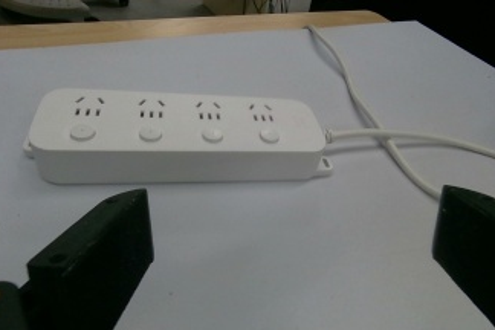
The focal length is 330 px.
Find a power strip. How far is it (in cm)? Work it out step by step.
Position in the image: (181, 145)
Edges: (28, 135), (323, 135)
Span in the image = 323 − 28 = 295 px
Actual span ≈ 19.9 cm
Depth = focal length × actual span / span in the image = 330 × 19.9 / 295 = 22.3 cm
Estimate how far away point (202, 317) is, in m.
0.180
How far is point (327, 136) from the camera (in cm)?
27.8
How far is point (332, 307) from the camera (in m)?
0.197
